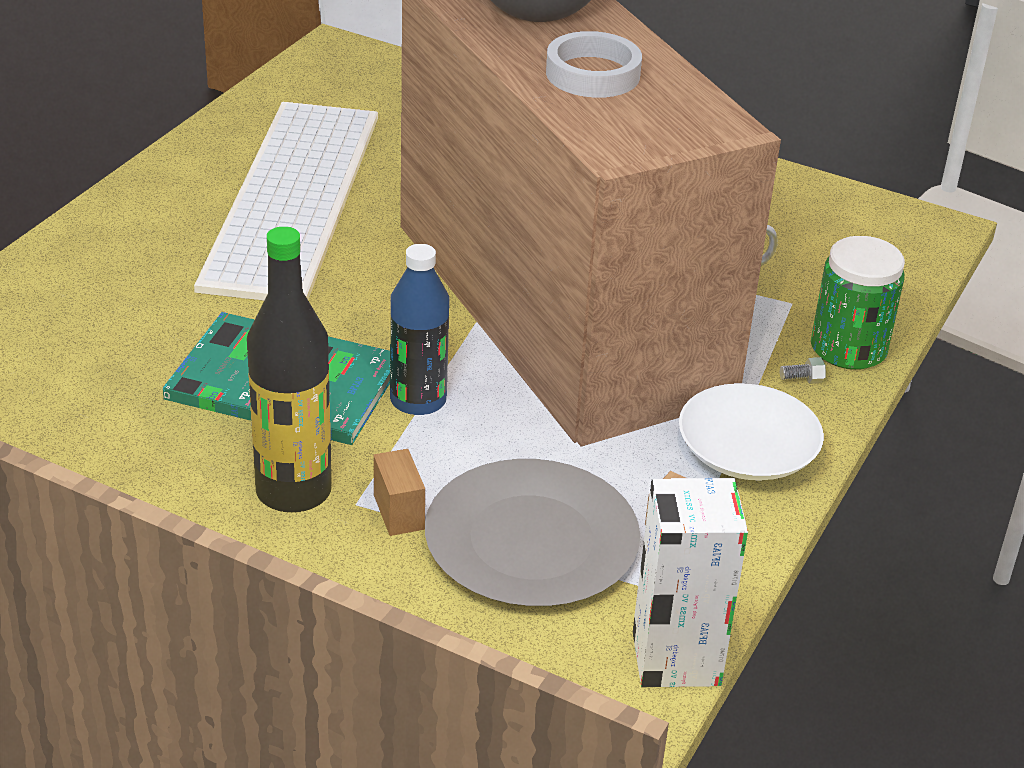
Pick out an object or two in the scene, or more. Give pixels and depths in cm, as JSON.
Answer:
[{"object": "box", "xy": [688, 581], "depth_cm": 150.4}]

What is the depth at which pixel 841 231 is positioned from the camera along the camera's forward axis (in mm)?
2193

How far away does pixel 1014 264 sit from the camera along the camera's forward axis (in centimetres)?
301.1

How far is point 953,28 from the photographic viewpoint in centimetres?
473.6

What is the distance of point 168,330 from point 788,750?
1283 mm

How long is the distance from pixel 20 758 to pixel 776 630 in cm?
144.3

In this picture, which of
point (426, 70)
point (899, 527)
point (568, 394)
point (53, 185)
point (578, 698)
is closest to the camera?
point (578, 698)

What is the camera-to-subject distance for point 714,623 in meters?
1.538

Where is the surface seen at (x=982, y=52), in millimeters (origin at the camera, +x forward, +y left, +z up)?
(3015, -802, 565)

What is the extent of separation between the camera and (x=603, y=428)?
1.843 meters

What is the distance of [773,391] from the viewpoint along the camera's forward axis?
1881 millimetres

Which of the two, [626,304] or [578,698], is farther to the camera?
[626,304]

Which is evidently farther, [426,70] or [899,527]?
[899,527]

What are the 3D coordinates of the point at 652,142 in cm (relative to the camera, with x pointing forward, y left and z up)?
(170.4, -13.5, 23.3)

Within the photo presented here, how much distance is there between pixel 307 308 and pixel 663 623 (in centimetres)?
43.5

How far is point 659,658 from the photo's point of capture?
5.122ft

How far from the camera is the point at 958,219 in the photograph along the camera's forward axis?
2.228 metres

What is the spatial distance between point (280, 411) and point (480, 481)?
0.228 m
